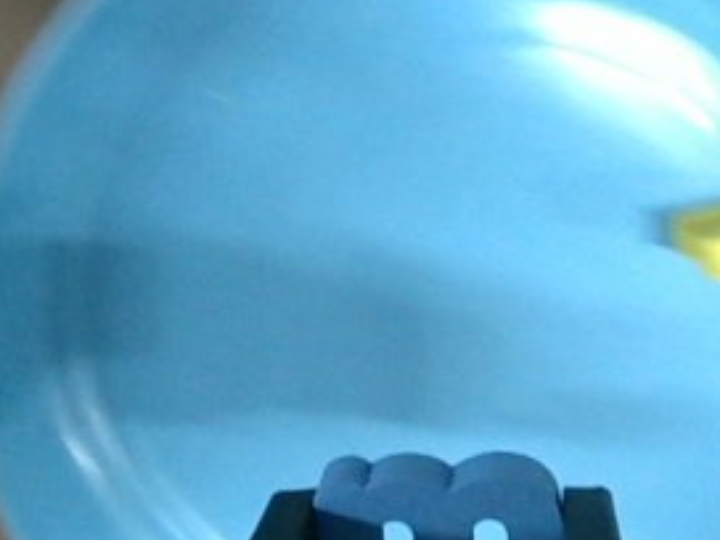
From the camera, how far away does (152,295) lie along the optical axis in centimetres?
20.9

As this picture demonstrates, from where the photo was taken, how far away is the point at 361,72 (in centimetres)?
19.3

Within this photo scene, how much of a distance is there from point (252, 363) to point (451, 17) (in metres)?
0.080

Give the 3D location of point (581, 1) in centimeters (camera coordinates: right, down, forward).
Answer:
(4.1, -5.0, 18.4)

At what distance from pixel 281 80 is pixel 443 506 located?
86 mm

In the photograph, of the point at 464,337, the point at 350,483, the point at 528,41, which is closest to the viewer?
the point at 350,483

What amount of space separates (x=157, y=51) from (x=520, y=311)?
8.6 centimetres

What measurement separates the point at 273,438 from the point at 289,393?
1.0 cm

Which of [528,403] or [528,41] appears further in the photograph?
[528,403]

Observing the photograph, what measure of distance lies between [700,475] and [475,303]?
0.062 meters

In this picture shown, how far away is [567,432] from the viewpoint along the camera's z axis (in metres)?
0.215

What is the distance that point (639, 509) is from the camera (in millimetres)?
219

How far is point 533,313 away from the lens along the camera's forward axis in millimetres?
207

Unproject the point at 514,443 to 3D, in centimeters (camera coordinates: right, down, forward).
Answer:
(3.3, 3.6, 21.6)

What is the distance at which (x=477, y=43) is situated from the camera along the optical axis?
18.9 centimetres

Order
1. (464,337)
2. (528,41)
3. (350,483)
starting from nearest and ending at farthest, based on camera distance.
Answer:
(350,483) → (528,41) → (464,337)

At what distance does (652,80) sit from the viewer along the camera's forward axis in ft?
0.620

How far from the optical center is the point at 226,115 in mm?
196

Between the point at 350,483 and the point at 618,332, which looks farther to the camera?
the point at 618,332

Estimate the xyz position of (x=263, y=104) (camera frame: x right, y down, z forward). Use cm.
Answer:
(-1.8, -3.1, 19.5)

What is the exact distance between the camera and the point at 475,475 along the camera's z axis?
15.0 centimetres

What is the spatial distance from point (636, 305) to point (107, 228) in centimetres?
10.4
